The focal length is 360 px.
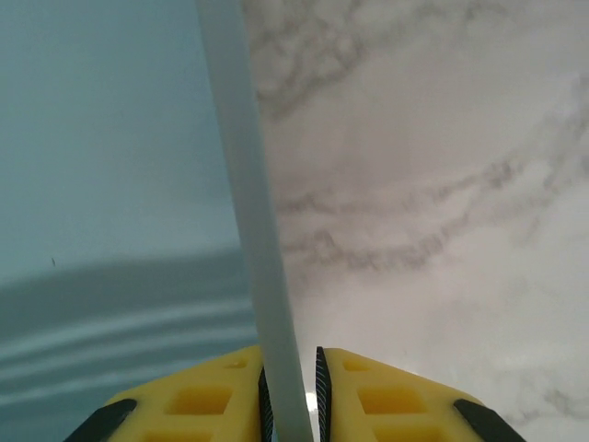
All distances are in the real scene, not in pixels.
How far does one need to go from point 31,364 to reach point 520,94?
0.214 metres

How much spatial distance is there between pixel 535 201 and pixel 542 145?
0.021m

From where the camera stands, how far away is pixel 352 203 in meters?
0.136

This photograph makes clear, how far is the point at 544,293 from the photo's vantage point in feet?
0.472

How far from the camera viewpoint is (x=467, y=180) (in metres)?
0.135

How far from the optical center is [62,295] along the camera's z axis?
139mm

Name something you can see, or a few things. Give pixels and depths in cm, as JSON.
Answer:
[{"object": "blue basket", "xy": [92, 138], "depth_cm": 12.6}]

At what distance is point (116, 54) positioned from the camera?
0.396ft

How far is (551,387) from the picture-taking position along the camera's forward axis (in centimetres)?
15.2

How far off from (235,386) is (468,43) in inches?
5.18

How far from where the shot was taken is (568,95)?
12.9cm

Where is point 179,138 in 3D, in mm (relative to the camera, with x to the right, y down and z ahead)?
(-40, -30, 126)

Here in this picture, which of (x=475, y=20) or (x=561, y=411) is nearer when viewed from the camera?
(x=475, y=20)

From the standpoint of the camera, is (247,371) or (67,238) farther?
(67,238)

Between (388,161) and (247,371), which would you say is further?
(388,161)

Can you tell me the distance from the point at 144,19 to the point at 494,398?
0.198 metres

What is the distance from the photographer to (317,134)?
13.1cm

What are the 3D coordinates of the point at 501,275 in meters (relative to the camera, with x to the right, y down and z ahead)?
(0.081, 0.020, 0.142)
